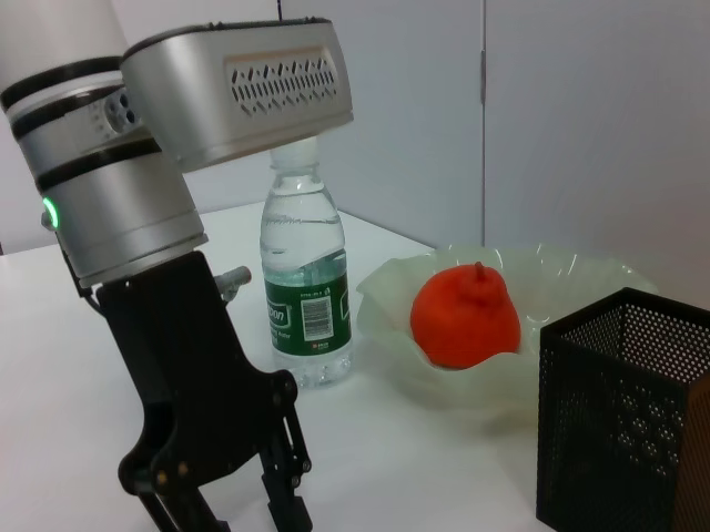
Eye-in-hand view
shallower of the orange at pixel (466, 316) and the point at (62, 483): point at (62, 483)
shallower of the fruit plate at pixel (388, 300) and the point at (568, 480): point at (568, 480)
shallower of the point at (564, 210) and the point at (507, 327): point at (507, 327)
